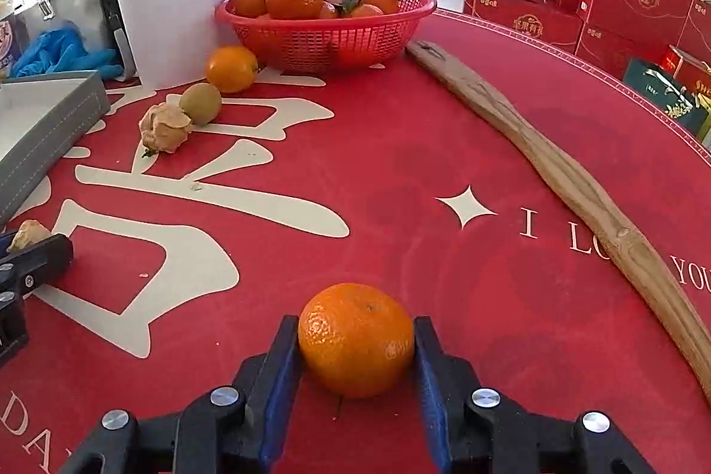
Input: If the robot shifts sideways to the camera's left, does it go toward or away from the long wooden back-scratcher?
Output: away from
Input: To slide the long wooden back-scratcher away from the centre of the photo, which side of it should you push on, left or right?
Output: left
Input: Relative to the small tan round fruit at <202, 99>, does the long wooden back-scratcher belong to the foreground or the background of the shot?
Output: the foreground
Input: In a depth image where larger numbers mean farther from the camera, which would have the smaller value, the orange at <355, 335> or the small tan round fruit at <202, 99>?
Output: the orange
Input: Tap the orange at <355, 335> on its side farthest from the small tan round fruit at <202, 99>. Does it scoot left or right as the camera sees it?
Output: left
